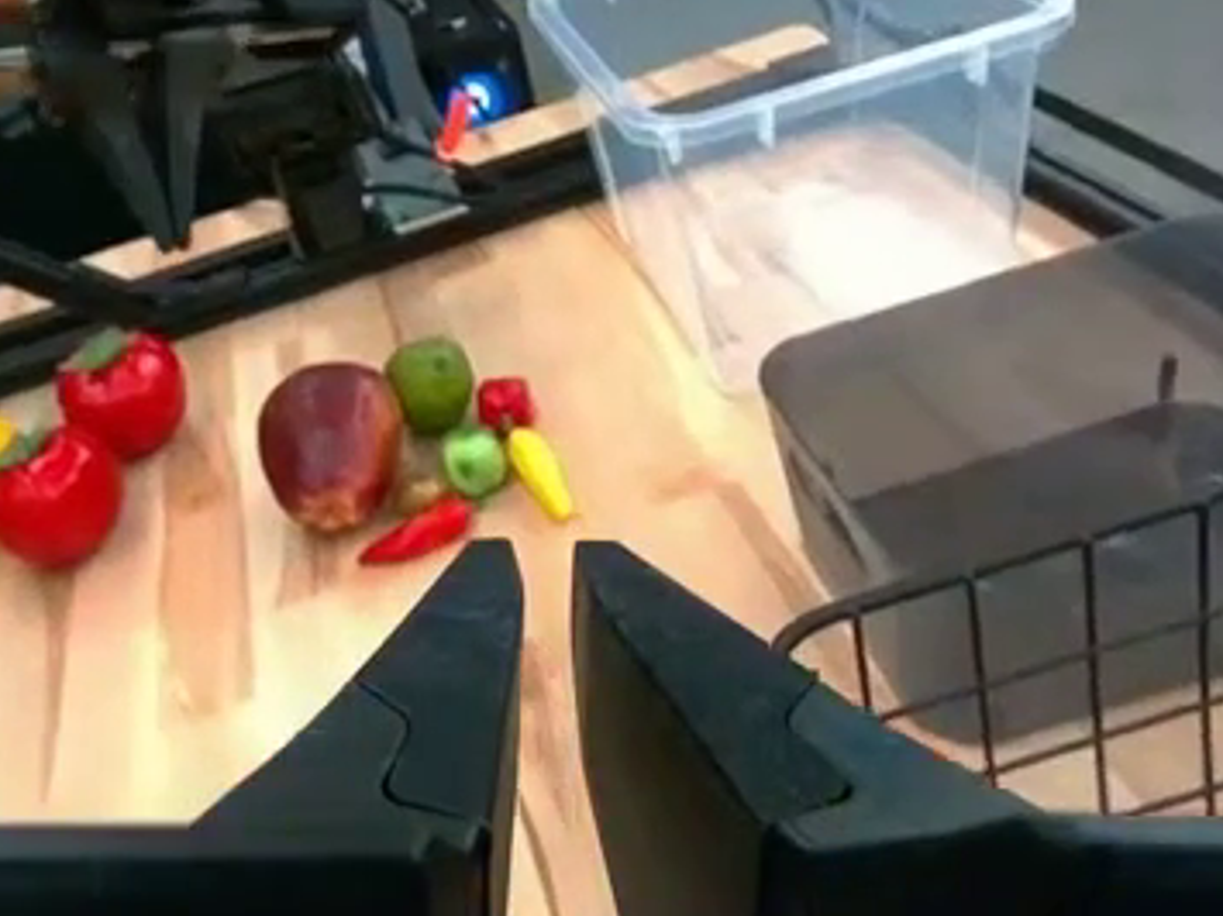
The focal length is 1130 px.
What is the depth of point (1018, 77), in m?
0.444
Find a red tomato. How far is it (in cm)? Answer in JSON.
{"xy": [125, 394], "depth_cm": 59.1}
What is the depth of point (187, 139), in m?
0.430
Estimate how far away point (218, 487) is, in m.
0.582
